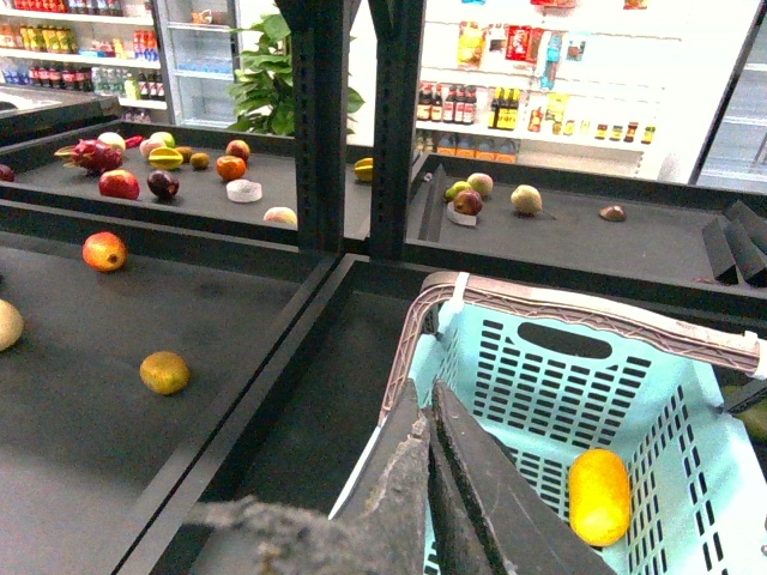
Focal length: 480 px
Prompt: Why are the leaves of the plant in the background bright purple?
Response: The plant's leaves are green, not purple.

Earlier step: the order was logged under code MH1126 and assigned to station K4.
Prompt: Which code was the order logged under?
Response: MH1126

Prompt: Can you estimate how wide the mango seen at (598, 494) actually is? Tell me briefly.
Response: roughly 6.3 cm

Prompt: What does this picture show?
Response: It shows a gripper in front of a pale teal basket at a store-like display of fruit, with stocked shelves in the background.

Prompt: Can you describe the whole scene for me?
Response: The scene looks like a store display with dark counters that have various fruits spread out on them. A pale teal shopping basket with a yellow-orange fruit inside stands in the foreground, near a dark gripper. Behind the counters are white shelves holding bottles and packaged goods, along with a green leafy plant.

